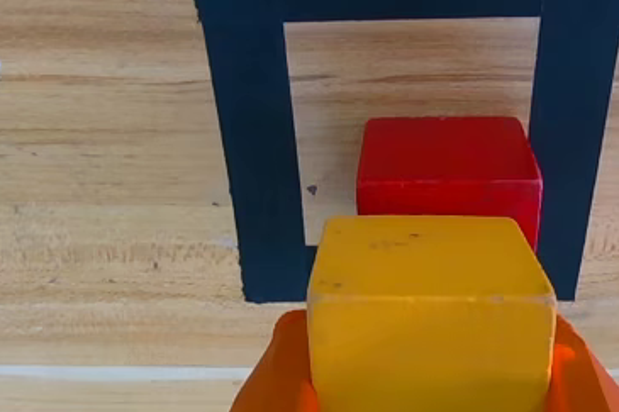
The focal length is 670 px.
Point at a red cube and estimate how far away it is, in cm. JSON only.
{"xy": [431, 165], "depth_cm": 14.5}
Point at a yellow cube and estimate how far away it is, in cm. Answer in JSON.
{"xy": [431, 307], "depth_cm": 11.1}
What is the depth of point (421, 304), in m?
0.111
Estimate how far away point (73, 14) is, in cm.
16.2
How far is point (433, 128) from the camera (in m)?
0.167
